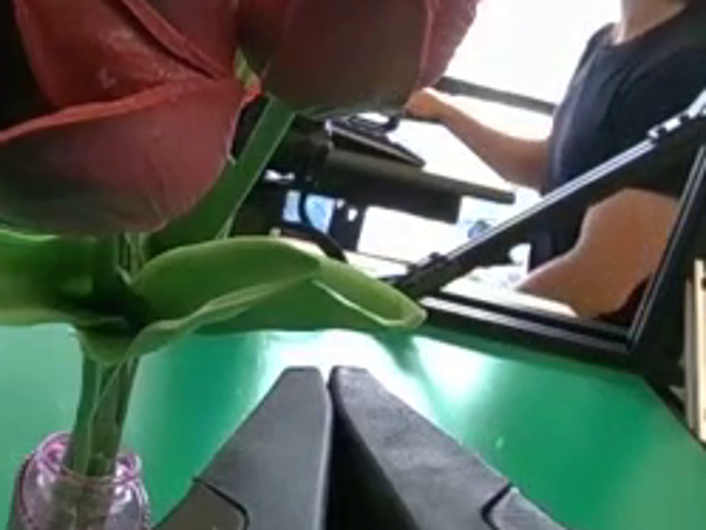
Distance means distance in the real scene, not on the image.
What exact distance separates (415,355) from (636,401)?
0.185m

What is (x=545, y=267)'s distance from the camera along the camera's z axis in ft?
2.946

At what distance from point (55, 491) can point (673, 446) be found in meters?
0.512

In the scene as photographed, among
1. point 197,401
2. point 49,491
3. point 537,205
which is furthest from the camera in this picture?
point 537,205

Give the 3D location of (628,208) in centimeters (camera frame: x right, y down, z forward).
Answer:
(24.2, -5.1, 85.3)

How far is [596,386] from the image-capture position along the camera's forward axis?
29.81 inches

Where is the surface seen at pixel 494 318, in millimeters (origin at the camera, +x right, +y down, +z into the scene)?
(118, 46, 805)

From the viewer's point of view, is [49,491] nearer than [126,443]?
Yes

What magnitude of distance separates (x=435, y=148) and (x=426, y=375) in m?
0.651

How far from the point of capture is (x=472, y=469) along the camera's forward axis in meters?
0.079

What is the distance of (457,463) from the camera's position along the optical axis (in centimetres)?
8.0

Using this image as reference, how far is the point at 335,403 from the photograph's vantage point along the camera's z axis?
9.3 cm

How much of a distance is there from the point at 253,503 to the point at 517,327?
74.8 centimetres

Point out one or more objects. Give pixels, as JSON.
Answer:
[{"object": "person", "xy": [633, 41]}]

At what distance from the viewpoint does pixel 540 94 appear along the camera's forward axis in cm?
364.1

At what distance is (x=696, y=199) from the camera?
0.772 metres

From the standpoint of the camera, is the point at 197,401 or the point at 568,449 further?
the point at 568,449

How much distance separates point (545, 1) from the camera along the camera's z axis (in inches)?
139.71
